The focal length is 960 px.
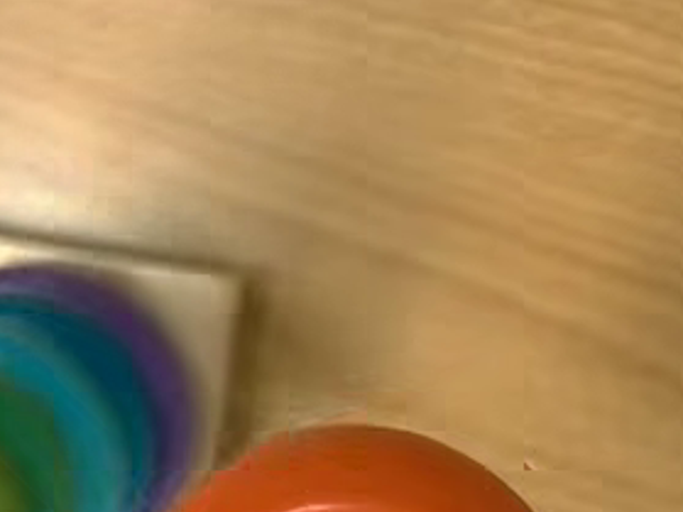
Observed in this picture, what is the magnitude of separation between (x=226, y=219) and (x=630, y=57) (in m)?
0.116

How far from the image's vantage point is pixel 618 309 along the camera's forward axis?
0.256 m

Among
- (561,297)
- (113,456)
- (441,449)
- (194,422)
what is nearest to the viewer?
(441,449)

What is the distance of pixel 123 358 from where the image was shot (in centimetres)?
21.1

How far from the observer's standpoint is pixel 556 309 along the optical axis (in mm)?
256

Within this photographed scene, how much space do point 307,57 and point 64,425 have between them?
121 millimetres

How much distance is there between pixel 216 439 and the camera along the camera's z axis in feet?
0.825

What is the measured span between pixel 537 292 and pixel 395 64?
0.236 ft

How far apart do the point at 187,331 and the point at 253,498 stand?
15.9 cm

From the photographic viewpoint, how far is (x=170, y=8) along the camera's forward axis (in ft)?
0.839

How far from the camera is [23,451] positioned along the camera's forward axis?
0.543ft

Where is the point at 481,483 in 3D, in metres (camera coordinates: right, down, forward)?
(0.013, 0.022, 0.089)

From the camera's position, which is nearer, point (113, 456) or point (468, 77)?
point (113, 456)

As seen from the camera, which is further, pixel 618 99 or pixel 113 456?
pixel 618 99

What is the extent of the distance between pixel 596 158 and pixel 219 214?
0.335 feet

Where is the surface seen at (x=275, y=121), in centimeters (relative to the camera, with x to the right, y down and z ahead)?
(-1.8, -3.6, 25.7)

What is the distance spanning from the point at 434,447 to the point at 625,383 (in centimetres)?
17.9

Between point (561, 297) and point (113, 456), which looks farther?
point (561, 297)

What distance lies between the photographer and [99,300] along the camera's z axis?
0.222 m

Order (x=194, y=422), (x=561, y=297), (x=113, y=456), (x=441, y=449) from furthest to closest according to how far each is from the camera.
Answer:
(x=561, y=297)
(x=194, y=422)
(x=113, y=456)
(x=441, y=449)

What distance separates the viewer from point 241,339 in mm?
261

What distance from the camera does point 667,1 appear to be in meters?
0.249

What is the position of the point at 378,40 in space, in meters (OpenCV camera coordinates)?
(0.010, -0.057, 0.254)
